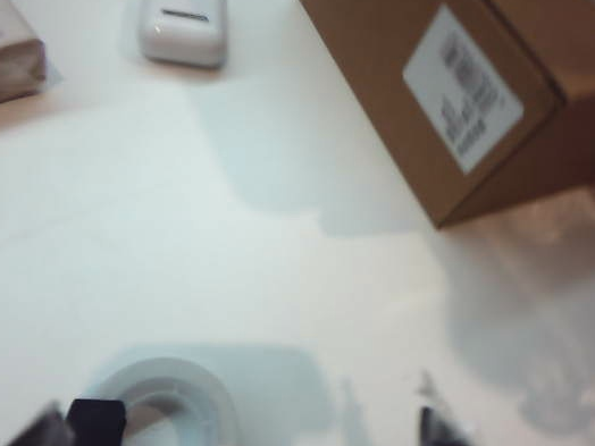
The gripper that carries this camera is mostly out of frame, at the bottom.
The left/right gap between the gripper fingers and the box at (497, 81) measures 3.3 in to the right.
In camera coordinates, the small white case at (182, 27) has a depth of 9.3 in.
The lateral correction needed for the small white case is to the left.
